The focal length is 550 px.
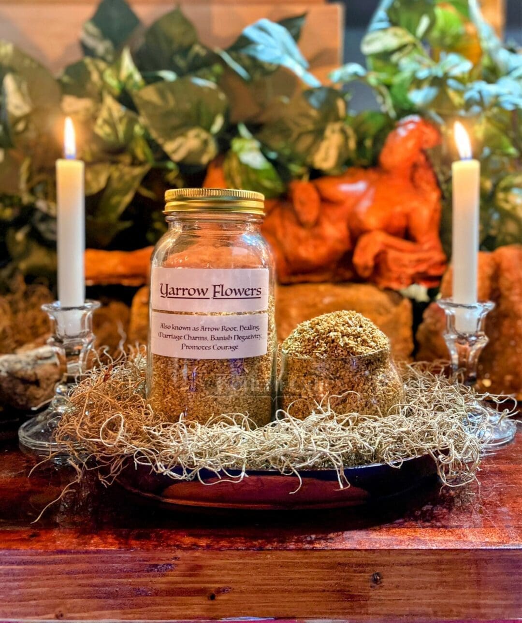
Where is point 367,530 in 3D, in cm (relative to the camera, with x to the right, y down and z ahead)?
(9, 18, 46)

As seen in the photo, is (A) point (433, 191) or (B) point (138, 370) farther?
(A) point (433, 191)

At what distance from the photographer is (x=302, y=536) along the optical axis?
454 mm

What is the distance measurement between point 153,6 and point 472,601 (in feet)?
3.82

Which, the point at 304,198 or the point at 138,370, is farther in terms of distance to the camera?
the point at 304,198

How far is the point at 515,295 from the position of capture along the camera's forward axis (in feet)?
2.93

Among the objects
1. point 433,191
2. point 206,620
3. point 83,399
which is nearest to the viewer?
point 206,620

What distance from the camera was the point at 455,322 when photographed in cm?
74

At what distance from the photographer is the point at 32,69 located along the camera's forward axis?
104 centimetres

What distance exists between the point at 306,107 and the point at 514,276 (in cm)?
46

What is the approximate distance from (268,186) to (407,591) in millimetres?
722

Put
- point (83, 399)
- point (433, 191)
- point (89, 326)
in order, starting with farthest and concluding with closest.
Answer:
point (433, 191) → point (89, 326) → point (83, 399)

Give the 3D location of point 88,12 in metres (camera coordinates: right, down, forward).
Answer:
(-0.35, -0.62, 1.14)

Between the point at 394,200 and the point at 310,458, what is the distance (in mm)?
610

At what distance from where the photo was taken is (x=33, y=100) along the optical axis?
1030 millimetres

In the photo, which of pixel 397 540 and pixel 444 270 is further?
pixel 444 270

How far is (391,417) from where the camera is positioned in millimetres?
548

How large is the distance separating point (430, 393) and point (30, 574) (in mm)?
443

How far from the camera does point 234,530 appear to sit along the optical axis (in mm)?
463

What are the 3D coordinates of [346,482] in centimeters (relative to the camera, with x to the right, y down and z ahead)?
(7, 15, 47)

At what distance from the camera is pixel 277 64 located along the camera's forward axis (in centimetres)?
104

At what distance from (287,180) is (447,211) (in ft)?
0.96

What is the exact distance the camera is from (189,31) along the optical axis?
1071mm
